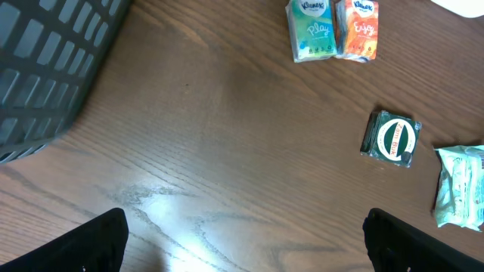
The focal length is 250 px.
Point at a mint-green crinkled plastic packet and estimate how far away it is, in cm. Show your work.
Position in the image: (459, 203)
Edges: (459, 146), (459, 225)
Apparent size = 225 - 146 = 79 px
Real size: about 11.4 cm
Distance from the camera = focal length * real size / apparent size = 250 * 11.4 / 79 = 36.1 cm
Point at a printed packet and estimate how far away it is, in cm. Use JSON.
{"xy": [357, 11], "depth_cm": 30.2}
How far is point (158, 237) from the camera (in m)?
0.317
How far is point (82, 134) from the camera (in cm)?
30.2
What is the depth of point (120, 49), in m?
0.304
